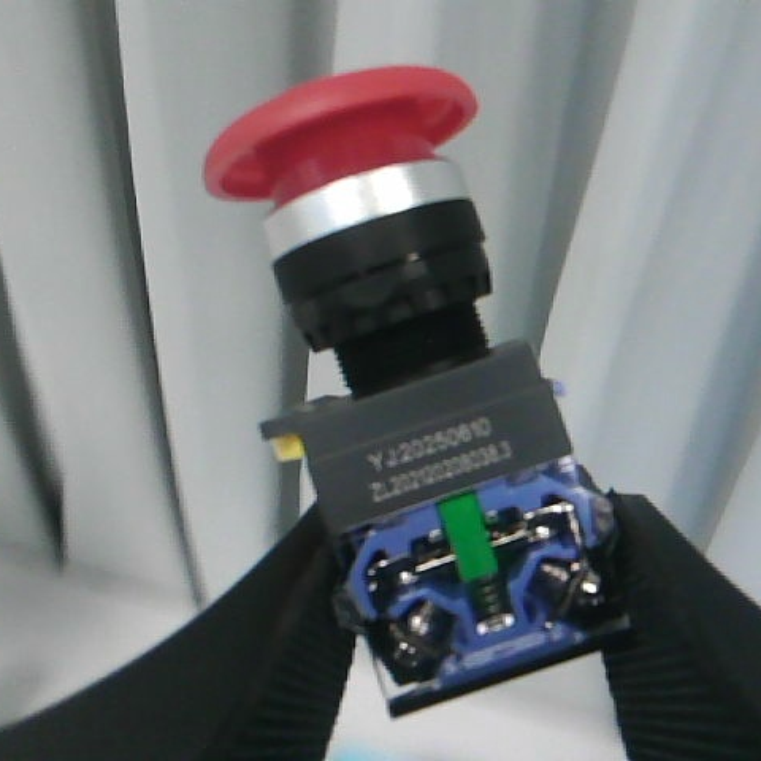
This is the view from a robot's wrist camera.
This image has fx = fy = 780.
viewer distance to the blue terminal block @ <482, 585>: 0.095 m.
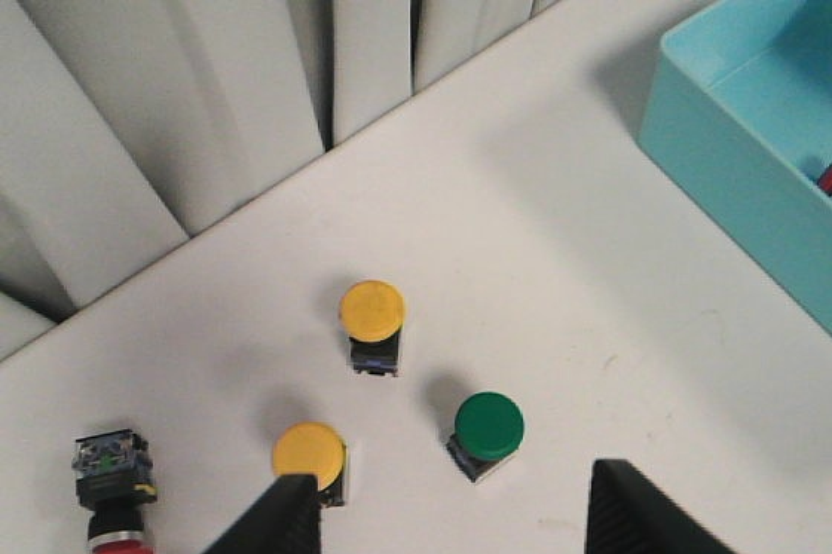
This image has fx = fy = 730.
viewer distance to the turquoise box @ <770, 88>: 0.578 m.
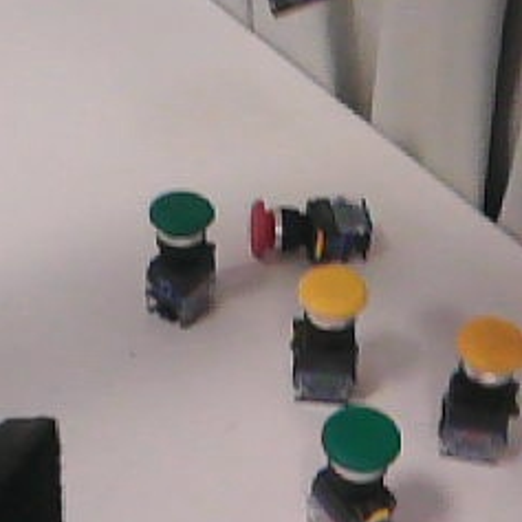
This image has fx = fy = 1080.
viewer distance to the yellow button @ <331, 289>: 0.590 m.
